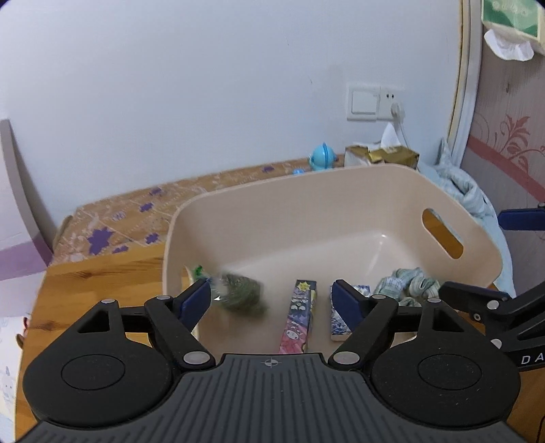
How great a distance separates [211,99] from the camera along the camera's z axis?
44.9 centimetres

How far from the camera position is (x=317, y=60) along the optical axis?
44.1cm

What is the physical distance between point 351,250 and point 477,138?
0.617m

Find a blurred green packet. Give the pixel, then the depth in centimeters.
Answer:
(240,293), 26.9 centimeters

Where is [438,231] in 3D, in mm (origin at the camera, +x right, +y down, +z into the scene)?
(285, 15, 367)

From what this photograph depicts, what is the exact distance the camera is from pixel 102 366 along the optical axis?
0.158 ft

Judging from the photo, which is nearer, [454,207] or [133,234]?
[454,207]

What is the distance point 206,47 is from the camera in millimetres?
380

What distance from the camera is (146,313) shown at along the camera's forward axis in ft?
0.280

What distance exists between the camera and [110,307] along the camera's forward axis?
0.083 metres

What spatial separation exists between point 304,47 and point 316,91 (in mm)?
101

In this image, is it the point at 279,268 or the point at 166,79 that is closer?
the point at 279,268

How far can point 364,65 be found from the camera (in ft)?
1.522

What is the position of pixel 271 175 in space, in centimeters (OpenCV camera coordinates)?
(0.0, -9.9, 52.7)

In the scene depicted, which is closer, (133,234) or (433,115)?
(133,234)

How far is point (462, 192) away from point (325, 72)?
44.7cm

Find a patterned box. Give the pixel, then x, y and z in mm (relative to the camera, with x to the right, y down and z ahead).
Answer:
[299, 317], at (29, 96, 248)

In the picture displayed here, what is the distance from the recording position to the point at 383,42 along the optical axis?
1.415 ft

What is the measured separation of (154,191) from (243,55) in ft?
1.106
